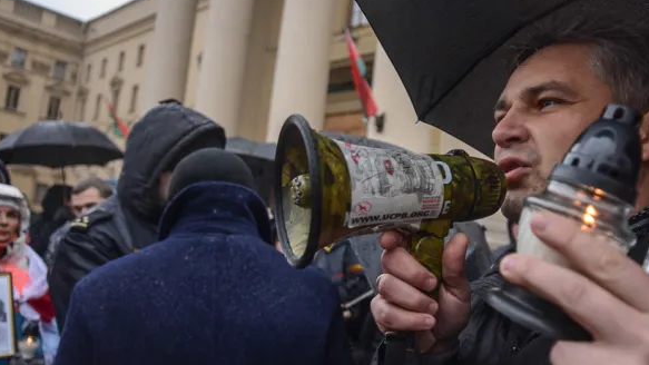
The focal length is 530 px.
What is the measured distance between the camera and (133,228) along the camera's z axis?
10.6 feet

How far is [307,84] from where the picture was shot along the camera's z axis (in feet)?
31.1

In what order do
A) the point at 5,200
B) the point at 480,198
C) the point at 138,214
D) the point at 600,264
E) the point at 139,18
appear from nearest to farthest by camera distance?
the point at 600,264 < the point at 480,198 < the point at 138,214 < the point at 5,200 < the point at 139,18

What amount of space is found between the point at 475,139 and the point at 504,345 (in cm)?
106

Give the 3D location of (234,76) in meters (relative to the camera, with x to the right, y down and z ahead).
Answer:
(-2.15, -2.57, 13.39)

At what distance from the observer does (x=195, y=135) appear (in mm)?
3350

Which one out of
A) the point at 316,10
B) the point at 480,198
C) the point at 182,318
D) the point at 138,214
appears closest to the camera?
the point at 480,198

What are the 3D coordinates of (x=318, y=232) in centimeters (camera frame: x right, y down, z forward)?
(-1, 10, 106)

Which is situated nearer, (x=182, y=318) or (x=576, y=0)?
(x=576, y=0)

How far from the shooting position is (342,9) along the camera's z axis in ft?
51.6

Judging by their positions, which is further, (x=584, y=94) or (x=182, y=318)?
(x=182, y=318)

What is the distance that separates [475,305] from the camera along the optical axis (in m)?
1.49

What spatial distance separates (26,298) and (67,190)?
15.2 ft

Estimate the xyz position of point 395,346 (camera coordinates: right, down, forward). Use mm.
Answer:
(175, 401, 1275)

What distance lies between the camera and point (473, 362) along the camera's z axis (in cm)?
130

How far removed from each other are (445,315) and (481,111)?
105 centimetres

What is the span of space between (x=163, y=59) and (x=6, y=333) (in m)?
14.8

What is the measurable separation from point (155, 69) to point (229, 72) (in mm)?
4679

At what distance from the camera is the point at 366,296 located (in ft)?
11.2

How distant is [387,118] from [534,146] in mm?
6632

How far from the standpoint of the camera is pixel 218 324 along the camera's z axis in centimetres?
184

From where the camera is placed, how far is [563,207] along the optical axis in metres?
0.65
